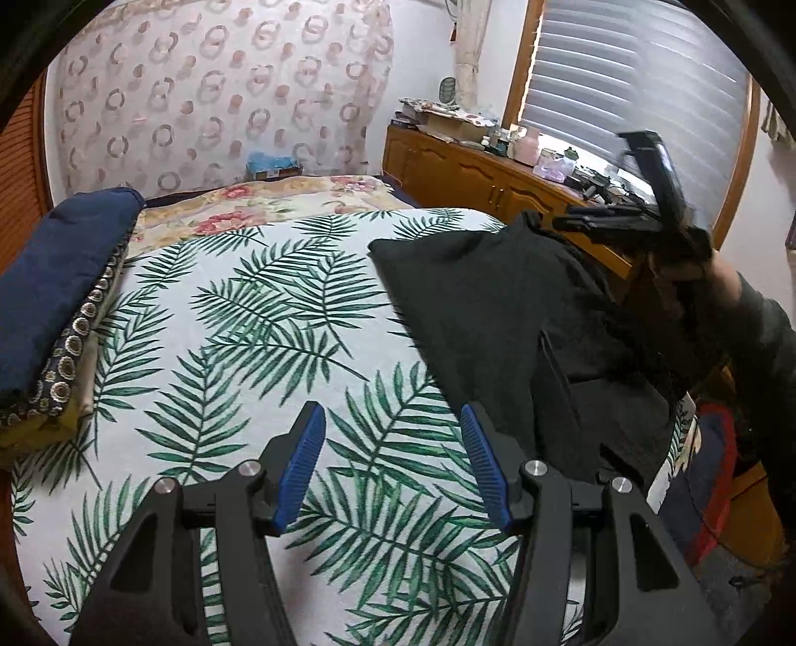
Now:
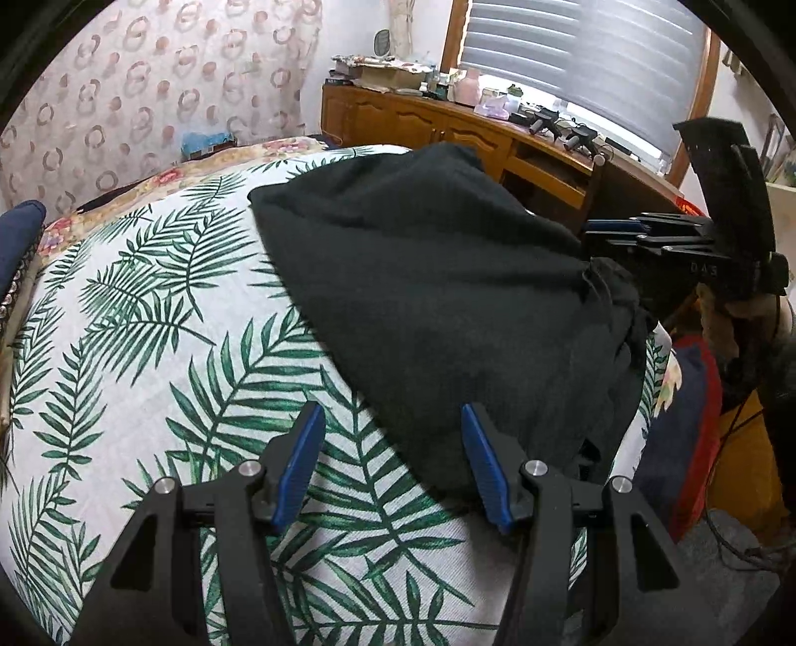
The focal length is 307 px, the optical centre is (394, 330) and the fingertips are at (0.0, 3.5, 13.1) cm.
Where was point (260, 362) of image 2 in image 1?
[412, 400]
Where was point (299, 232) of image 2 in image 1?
[425, 292]
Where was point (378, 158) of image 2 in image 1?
[481, 233]
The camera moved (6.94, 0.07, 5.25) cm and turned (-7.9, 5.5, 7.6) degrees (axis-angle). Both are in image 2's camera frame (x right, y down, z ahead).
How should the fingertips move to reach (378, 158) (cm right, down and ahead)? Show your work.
Match in image 1: (481, 233)
Lens distortion: too large to triangulate
Estimated depth ≈ 27.1 cm
Right of the camera ≈ -1.7 cm
Down from the camera ≈ -17.2 cm
From the fingertips = (right, down, depth) - fingertips = (-1.7, -17.2, 27.1) - (0.0, 3.5, 13.1) = (-1.7, -20.7, 14.0) cm
Between the fingers? no
